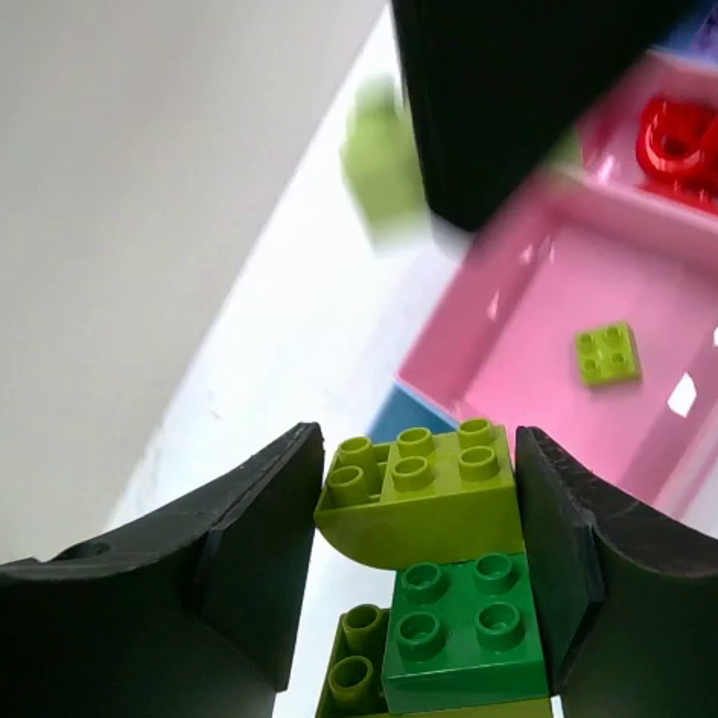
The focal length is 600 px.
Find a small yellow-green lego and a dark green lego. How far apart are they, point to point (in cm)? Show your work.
Small yellow-green lego: at (607, 349), depth ~ 34.5 cm
Dark green lego: at (461, 642), depth ~ 11.4 cm
Offset in the image plane ~ 11.4 cm
Depth offset = 34.5 - 11.4 = 23.1 cm
Distance = sqrt(offset in the image plane**2 + depth offset**2) = sqrt(11.4**2 + 23.1**2) = 25.8 cm
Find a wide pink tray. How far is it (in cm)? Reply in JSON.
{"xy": [586, 251], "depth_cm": 38.3}
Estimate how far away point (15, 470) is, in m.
0.495
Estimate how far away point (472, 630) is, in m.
0.116
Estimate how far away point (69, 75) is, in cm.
39.3
